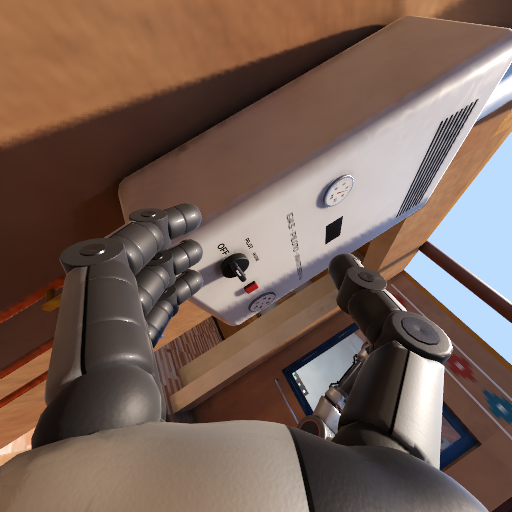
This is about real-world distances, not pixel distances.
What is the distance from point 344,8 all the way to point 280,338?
1961 millimetres

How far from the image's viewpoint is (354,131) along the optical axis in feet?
0.86

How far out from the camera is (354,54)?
0.34m

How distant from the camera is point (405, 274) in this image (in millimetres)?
2217

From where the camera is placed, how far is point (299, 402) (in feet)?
6.42

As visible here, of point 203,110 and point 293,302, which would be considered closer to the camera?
point 203,110

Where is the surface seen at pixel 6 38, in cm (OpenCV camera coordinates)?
(-24.3, -21.1, 21.2)

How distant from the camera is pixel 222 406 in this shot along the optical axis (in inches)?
80.94

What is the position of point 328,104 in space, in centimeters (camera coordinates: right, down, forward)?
(9.8, -20.5, 29.5)

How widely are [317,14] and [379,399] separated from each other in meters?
0.47

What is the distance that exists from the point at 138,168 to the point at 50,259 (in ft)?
0.77

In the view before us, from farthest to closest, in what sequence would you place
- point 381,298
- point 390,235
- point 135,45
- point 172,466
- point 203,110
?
point 390,235, point 203,110, point 135,45, point 381,298, point 172,466

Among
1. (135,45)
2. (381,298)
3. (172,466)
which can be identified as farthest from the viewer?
(135,45)

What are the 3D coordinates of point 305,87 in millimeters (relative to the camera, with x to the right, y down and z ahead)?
(75, -256, 330)

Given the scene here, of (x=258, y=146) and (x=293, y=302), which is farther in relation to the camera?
(x=293, y=302)

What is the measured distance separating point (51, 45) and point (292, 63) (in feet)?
1.02

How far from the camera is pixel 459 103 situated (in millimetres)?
301

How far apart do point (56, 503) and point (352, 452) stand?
0.134ft

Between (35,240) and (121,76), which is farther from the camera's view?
(35,240)

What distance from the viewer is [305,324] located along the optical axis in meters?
1.95

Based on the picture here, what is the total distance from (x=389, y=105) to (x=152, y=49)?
0.972 ft

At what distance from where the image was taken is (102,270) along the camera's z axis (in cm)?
6.2

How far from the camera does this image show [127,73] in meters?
0.27
